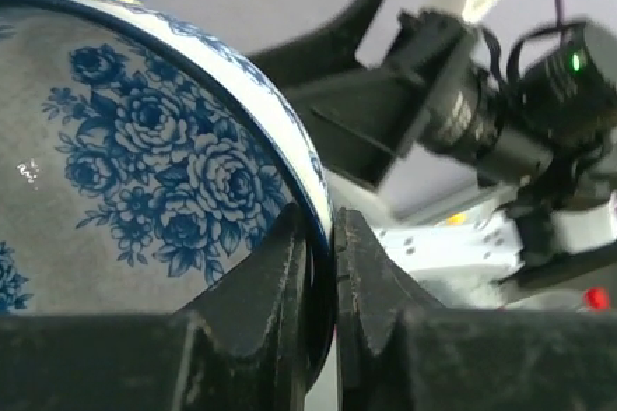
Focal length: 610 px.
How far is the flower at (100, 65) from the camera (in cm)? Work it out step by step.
Actual span ≈ 1.3 cm
Opposite edges: (73, 70), (124, 62)
Span in pixels = √((124 - 73)² + (70 - 62)²) = 52 px
Distance from the camera = focal length · actual span / span in pixels = 610 · 1.3 / 52 = 15.2 cm
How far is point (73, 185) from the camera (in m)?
0.171
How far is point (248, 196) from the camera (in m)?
0.159
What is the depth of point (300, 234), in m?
0.113
